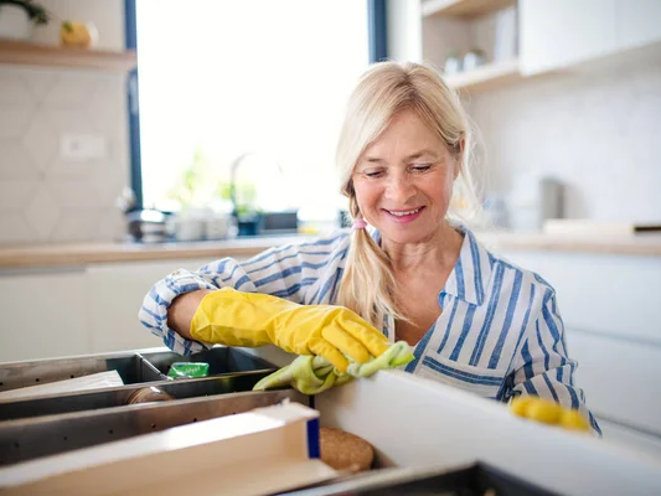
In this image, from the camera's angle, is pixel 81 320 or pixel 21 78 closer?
pixel 81 320

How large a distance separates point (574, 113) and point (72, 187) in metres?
2.15

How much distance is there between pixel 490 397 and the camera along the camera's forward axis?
1.11 m

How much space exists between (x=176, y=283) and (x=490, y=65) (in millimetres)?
2253

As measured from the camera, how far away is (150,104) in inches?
120

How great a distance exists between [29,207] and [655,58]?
2.52 m

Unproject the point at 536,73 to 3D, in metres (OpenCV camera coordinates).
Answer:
(0.84, -0.71, 2.70)

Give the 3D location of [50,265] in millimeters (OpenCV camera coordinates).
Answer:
(-924, 59, 2201)

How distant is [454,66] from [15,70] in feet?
6.28

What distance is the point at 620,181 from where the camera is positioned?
265cm

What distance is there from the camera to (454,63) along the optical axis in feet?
10.3

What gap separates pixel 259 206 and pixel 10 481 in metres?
2.77

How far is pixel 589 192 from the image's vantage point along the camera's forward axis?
2782 mm

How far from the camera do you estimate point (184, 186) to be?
3141mm

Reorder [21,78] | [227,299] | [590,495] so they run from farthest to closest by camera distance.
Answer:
[21,78]
[227,299]
[590,495]

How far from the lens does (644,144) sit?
2.55 meters

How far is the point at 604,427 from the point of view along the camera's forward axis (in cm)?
211

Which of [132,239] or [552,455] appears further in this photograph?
[132,239]

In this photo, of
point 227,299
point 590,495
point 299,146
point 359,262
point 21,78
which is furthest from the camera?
point 299,146

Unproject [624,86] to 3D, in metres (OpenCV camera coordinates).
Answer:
(1.16, -0.64, 2.61)

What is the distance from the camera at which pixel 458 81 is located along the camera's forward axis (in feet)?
10.1

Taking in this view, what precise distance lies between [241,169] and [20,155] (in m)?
0.97
